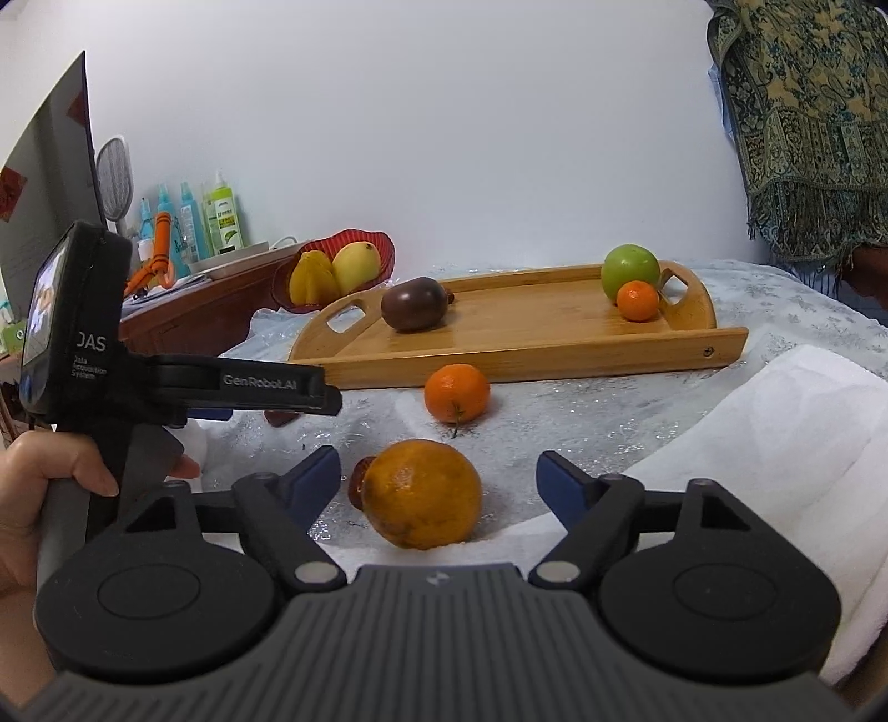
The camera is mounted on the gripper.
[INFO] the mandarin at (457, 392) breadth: 4.0 cm
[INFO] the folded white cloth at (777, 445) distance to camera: 15.8 cm
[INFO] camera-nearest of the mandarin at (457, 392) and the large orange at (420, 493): The large orange
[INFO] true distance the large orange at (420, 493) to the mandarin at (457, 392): 9.6 cm
